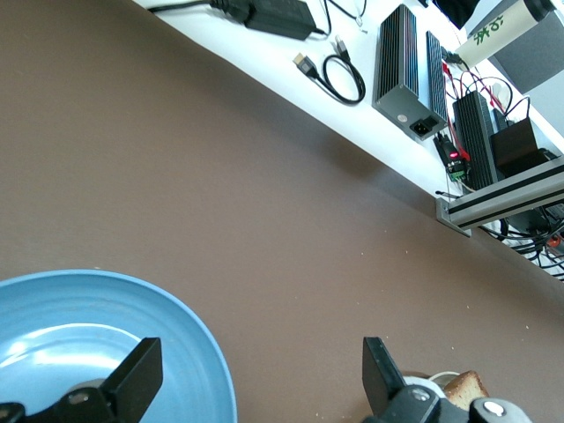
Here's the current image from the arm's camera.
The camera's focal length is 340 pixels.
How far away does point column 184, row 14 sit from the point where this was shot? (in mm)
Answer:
Somewhere near 377 millimeters.
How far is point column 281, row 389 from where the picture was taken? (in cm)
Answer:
Estimated at 28.8 centimeters.
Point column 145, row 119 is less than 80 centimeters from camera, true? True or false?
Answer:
True
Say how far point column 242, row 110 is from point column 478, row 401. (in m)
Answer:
About 0.339 meters apart.
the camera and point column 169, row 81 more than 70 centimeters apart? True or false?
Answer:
False
